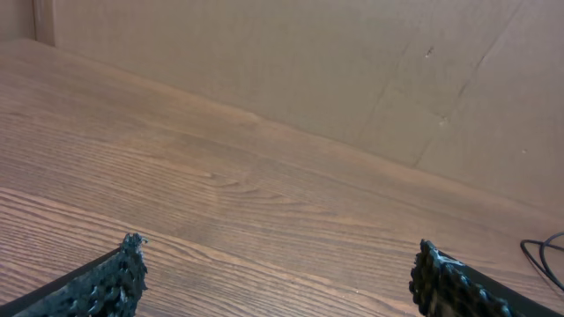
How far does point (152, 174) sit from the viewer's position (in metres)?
0.358

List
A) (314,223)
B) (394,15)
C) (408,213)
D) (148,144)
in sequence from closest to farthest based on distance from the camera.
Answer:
1. (314,223)
2. (148,144)
3. (408,213)
4. (394,15)

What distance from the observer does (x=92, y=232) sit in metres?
0.267

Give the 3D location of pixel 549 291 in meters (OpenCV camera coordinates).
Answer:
(0.386, 0.191, 0.411)

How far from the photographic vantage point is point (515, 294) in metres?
0.062

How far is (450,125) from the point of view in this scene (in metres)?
0.600

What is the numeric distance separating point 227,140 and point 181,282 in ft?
0.898

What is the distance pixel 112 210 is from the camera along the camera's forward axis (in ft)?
0.968

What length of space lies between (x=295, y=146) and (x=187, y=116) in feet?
0.674

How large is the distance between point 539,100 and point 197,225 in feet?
2.229

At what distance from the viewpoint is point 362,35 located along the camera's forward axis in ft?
1.752

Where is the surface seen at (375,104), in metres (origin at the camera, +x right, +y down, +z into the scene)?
(0.192, -0.113, 0.592)

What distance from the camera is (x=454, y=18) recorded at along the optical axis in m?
0.510

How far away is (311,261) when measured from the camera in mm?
321

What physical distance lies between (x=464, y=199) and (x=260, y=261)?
49.2cm

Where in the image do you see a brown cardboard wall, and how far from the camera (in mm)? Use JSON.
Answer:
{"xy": [352, 62], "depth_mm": 557}

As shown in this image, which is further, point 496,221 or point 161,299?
point 496,221

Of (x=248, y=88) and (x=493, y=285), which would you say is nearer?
(x=493, y=285)
